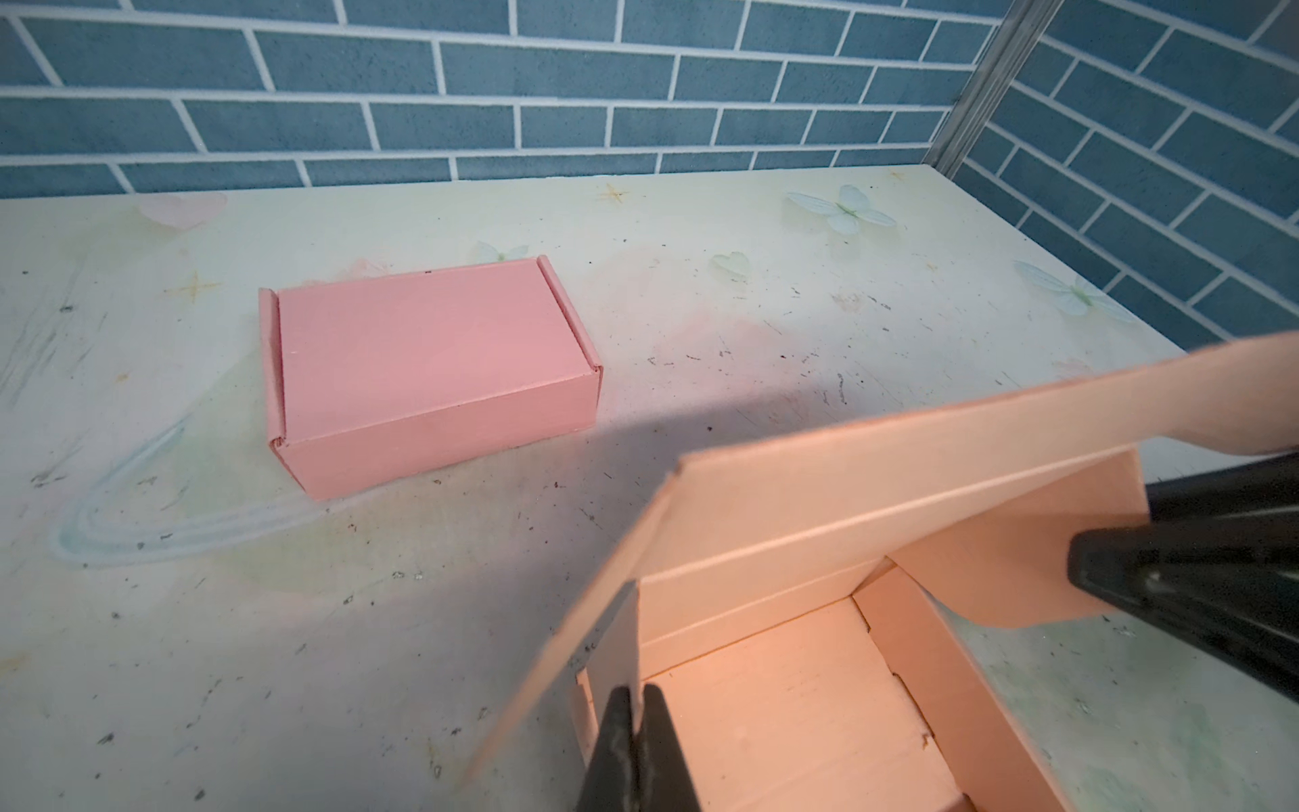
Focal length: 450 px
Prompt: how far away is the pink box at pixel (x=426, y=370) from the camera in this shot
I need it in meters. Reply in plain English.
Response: Looking through the camera, the pink box at pixel (x=426, y=370) is about 0.228 m away.

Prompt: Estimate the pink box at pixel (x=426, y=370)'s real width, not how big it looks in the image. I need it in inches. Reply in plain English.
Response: Width-wise, the pink box at pixel (x=426, y=370) comes in at 4.3 in.

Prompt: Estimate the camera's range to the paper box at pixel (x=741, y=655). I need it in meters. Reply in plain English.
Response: The paper box at pixel (x=741, y=655) is at a depth of 0.213 m.

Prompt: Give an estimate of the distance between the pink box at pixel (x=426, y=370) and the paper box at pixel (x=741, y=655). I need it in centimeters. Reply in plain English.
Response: A straight line from the pink box at pixel (x=426, y=370) to the paper box at pixel (x=741, y=655) would be 20.0 cm long.

